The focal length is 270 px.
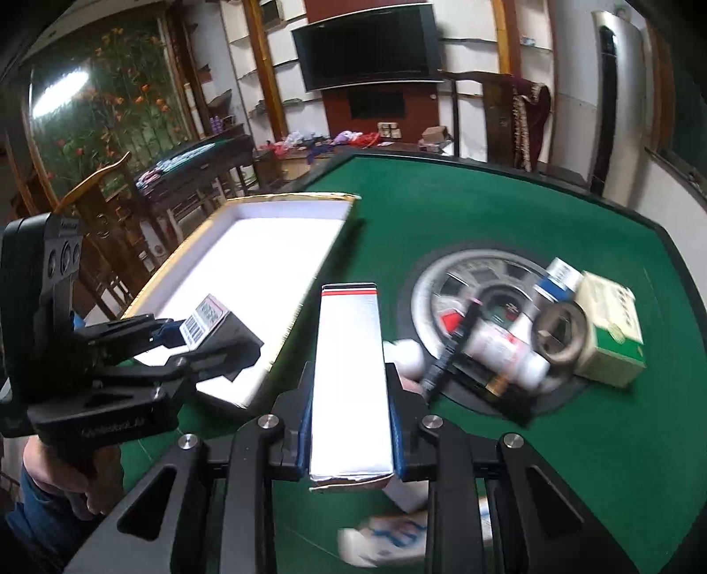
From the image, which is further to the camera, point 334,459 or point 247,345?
point 247,345

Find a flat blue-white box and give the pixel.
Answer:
(389,543)

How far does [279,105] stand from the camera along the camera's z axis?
2244 mm

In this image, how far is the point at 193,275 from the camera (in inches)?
13.76

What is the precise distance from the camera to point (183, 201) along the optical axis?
132.8 cm

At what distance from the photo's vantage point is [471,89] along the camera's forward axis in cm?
144.0

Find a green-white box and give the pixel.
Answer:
(614,340)

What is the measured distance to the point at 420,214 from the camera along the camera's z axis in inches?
15.44

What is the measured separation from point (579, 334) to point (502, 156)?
3.516 feet

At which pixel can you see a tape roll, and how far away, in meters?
(559, 338), 0.186 meters

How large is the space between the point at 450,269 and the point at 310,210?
0.751 ft

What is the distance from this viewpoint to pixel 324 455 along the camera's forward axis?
7.3cm

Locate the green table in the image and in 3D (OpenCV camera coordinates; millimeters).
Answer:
(486, 203), at (230, -163, 398)

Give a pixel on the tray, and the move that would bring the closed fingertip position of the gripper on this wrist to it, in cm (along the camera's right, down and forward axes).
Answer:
(283,201), offset (-10.6, -19.3, 27.3)

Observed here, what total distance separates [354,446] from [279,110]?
121.58 inches

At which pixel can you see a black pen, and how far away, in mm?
[451,349], 205 mm

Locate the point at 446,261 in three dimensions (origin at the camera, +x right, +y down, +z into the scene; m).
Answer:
(0.114, -0.047, 0.309)

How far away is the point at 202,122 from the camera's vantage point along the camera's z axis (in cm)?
239.5

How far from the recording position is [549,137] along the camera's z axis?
1280 mm

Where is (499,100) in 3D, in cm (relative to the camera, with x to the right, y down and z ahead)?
(60.0, -80.7, 75.0)

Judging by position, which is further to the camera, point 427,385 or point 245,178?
point 245,178

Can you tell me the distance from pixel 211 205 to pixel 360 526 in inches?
110.43

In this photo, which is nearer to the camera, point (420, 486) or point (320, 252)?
point (420, 486)
